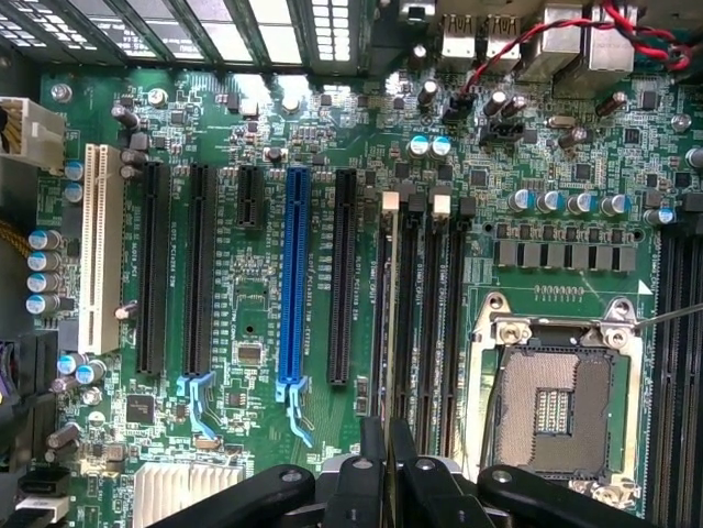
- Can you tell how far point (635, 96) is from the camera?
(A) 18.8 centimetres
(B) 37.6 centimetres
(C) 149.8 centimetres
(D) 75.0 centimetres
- A
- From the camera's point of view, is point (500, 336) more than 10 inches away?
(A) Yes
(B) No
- B
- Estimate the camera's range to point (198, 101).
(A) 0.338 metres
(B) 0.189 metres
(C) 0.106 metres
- B
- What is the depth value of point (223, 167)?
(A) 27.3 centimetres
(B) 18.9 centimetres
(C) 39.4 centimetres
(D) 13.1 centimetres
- B
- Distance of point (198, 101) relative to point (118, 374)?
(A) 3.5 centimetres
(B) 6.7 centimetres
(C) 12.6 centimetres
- C
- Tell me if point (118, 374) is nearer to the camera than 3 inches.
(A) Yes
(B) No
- B
